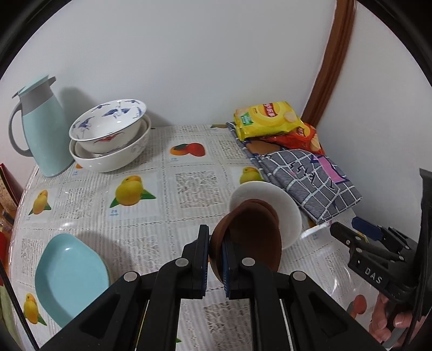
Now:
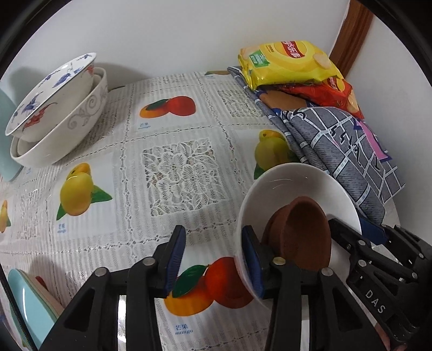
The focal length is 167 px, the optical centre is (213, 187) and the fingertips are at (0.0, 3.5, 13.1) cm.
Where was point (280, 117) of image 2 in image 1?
[257, 158]
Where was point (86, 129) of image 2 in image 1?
[137, 155]
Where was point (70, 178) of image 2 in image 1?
[125, 183]
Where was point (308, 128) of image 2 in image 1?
[272, 164]
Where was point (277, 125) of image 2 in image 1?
[255, 164]
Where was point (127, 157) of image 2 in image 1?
[166, 176]
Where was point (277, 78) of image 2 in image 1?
[257, 132]
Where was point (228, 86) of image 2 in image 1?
[226, 137]
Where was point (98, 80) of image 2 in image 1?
[145, 123]
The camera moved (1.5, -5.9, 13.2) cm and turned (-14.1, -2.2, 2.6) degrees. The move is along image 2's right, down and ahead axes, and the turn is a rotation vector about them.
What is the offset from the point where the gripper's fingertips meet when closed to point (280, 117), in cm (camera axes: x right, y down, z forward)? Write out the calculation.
Match in image 1: (257, 158)
Lens distortion: too large to triangulate
Depth by eye: about 20.9 cm
Right of the camera: about 9.7 cm
Down from the camera: about -10.2 cm
From the fingertips = (right, down, depth) - fingertips = (9.7, -10.2, 20.9) - (0.0, 3.5, 13.1) = (9.7, -13.7, 7.8) cm
Between the fingers? no
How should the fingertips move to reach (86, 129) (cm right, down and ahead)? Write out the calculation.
Match in image 1: (137, 155)
Lens distortion: too large to triangulate
Depth by eye: about 15.3 cm
Right of the camera: about -15.9 cm
Down from the camera: about -7.3 cm
From the fingertips = (right, down, depth) - fingertips = (-15.9, -7.3, 15.3) - (0.0, 3.5, 13.1) = (-15.9, -10.8, 2.2) cm
Between the fingers? no
